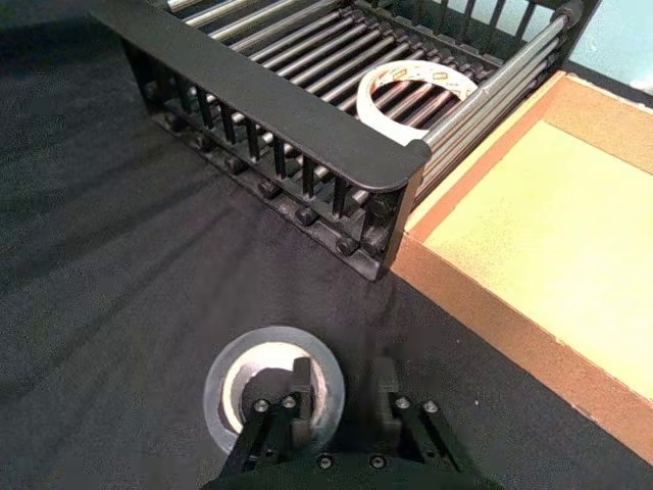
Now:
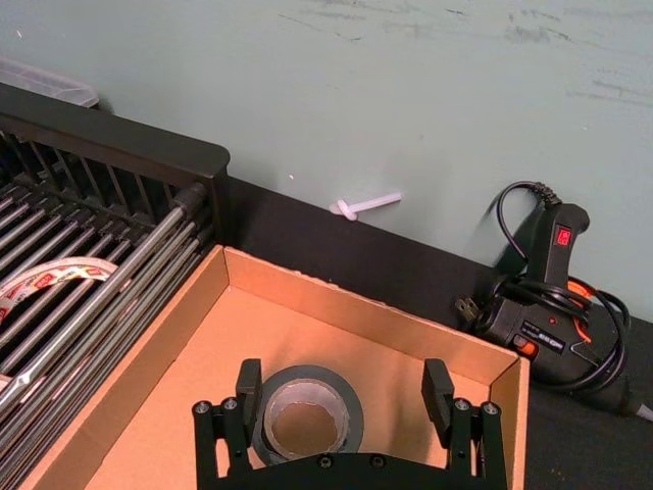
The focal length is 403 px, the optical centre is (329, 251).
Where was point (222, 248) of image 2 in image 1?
[565, 75]
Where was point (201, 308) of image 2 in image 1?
[528, 125]
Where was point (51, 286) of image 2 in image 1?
[400, 82]
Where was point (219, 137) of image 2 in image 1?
out of view
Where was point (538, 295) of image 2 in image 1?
out of view
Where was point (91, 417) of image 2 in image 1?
[481, 157]
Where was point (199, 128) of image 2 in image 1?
out of view
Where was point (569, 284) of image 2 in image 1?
out of view
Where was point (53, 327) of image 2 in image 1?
[403, 111]
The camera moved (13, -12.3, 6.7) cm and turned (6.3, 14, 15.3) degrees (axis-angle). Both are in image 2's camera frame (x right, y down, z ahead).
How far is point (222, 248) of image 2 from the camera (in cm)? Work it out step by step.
Same point in image 1: (565, 75)
Lens distortion: small
Corrected for the turn = (565, 75) rotated by (-6.3, -14, -15.3) degrees = (401, 102)
Shift in x = 401 − 222 = 179 px
Pixels from centre = 401 − 329 = 72 px
Depth = (focal length × move right − pixels from centre × move ahead) ÷ shift = (403 × 13 − 72 × 6.7) ÷ 179 = (5239 − 482.4) ÷ 179 = 4756.6 ÷ 179 = 26.6 cm
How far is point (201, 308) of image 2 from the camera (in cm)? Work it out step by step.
Same point in image 1: (528, 125)
Lens distortion: small
Corrected for the turn = (528, 125) rotated by (-6.3, -14, -15.3) degrees = (384, 149)
Shift in x = 384 − 201 = 183 px
Pixels from centre = 384 − 329 = 55 px
Depth = (focal length × move right − pixels from centre × move ahead) ÷ shift = (403 × 13 − 55 × 6.7) ÷ 183 = (5239 − 368.5) ÷ 183 = 4870.5 ÷ 183 = 26.6 cm
